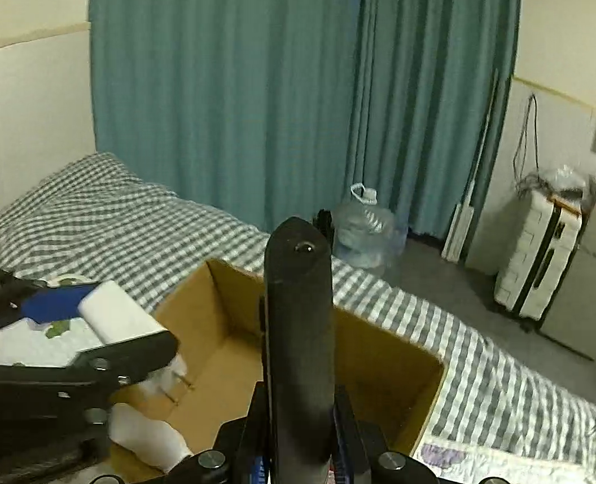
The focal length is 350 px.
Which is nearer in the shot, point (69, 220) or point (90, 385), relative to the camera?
point (90, 385)

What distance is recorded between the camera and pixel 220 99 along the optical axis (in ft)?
4.319

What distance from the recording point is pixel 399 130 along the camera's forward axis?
2.027 metres

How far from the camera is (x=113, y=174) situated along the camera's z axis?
2.890 feet

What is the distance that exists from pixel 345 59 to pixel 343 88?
0.188 m

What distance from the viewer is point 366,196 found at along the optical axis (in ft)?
5.121

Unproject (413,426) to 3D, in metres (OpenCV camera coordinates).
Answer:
(0.085, 0.132, 0.217)

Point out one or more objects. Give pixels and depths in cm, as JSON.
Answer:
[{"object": "remote", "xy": [298, 375], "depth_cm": 8.3}]

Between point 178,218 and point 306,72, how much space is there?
1353 millimetres

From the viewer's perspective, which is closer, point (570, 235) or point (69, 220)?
point (69, 220)

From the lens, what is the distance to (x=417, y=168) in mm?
2053

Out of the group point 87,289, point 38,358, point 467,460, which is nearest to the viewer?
point 87,289

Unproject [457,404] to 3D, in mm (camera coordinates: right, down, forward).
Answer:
(168, 163, 305)

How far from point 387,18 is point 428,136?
2.628 ft

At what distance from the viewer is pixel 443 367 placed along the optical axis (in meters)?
0.216

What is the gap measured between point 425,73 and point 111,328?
210.9 centimetres

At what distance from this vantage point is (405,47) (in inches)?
70.61

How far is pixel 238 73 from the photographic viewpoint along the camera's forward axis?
132.6 centimetres
